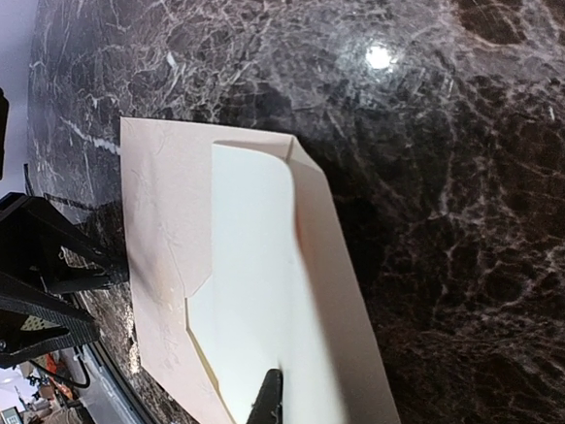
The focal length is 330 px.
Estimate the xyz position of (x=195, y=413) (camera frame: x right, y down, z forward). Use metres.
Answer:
(-0.049, 0.115, 0.161)

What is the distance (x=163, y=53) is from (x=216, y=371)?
13.5 cm

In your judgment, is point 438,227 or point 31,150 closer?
point 438,227

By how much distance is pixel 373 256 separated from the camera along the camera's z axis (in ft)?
0.25

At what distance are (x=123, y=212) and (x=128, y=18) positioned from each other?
101 millimetres

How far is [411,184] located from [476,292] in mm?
27

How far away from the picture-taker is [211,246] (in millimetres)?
114

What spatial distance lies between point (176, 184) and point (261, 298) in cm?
5.6

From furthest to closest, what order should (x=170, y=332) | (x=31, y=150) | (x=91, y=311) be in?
(x=31, y=150) > (x=91, y=311) > (x=170, y=332)

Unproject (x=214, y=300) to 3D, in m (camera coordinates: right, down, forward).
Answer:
(-0.026, 0.033, 0.119)

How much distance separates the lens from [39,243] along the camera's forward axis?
0.17 m

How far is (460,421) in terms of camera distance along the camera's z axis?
65mm

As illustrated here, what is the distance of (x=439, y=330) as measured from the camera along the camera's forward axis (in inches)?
2.65

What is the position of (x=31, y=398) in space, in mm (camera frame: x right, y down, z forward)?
(-2266, 1683, 2079)

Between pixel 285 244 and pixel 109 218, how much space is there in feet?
0.48

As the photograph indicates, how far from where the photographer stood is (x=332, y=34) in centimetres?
7.1

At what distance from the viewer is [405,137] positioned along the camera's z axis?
6.6 centimetres

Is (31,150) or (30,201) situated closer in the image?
(30,201)

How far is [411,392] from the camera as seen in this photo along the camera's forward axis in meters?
0.07

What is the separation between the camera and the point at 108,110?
162 mm

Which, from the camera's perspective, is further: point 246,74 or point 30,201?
point 30,201

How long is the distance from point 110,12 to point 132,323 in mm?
192

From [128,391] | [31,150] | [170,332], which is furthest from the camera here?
[31,150]
